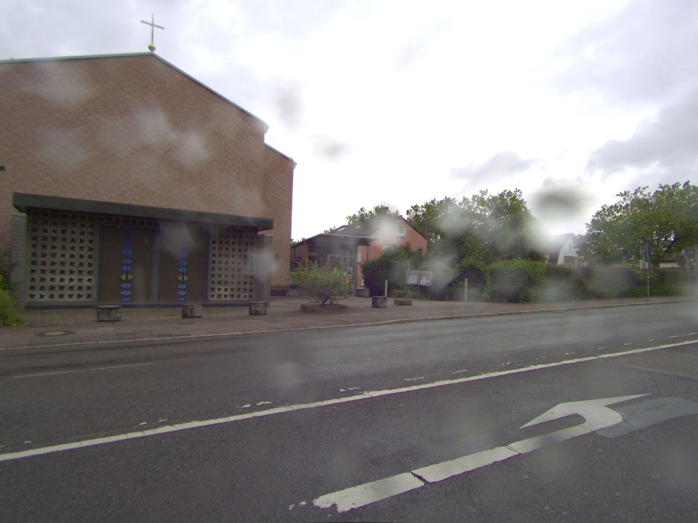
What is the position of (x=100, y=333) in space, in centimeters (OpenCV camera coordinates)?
(-576, 160, 1004)

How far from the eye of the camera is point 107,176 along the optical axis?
68.6 ft

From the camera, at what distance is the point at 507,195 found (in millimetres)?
66056

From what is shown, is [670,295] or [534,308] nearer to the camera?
[534,308]

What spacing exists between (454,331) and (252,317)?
6.38 m

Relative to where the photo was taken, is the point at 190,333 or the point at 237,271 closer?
the point at 190,333

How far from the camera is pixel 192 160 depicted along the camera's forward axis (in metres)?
23.1

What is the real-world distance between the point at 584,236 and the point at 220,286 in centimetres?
5613

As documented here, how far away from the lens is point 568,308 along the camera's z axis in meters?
17.3

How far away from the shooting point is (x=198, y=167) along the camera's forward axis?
76.2 feet

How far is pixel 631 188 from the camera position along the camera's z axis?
5129 centimetres

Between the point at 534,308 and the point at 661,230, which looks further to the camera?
the point at 661,230

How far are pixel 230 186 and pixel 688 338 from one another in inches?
835

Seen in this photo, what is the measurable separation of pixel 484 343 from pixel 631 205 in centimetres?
5278

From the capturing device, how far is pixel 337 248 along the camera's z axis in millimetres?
30646

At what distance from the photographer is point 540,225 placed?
4777cm

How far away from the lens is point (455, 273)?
79.3ft

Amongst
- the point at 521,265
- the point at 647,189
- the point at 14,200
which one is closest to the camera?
the point at 14,200

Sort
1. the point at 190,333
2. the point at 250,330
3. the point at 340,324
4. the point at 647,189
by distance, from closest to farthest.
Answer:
the point at 190,333
the point at 250,330
the point at 340,324
the point at 647,189

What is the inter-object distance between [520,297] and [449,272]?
4625 mm

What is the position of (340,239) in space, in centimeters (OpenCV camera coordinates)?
(-59, -135, 2836)

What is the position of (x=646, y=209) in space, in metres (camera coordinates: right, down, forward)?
(32.97, -5.56, 47.14)

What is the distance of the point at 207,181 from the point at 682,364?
863 inches
